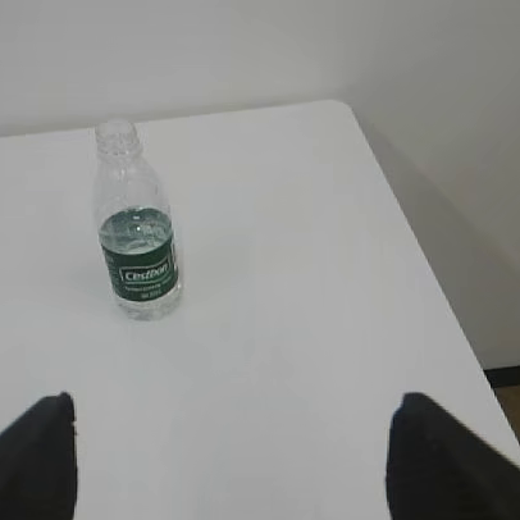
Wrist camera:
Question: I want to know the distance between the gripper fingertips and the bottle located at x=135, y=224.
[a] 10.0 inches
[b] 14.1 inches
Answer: [b]

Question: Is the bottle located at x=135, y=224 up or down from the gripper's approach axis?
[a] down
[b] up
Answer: [a]

